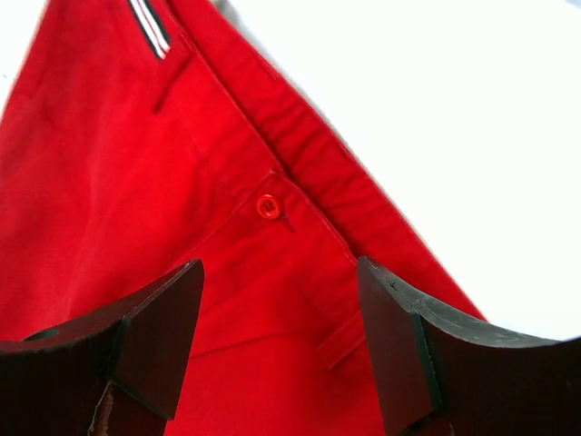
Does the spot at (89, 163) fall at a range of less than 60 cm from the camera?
Yes.
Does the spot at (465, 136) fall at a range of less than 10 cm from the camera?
No.
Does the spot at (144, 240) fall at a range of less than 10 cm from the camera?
No.
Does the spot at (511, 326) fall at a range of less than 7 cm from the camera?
No.
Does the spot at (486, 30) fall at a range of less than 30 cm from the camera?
Yes.
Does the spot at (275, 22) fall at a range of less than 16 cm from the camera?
No.
